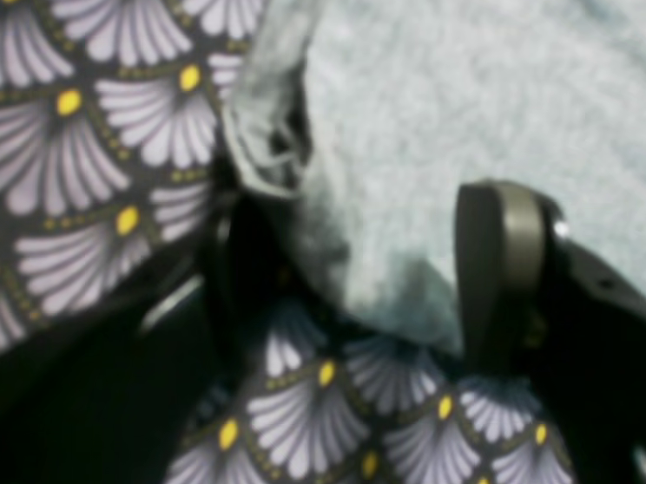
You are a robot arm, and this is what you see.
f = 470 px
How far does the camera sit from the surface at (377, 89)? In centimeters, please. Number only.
13.3
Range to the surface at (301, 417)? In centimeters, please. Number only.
12.0
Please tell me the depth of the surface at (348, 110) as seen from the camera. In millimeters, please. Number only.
129
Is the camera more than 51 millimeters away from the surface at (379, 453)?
yes
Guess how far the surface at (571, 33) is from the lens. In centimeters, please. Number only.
16.2
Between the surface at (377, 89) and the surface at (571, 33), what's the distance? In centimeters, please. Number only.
8.7
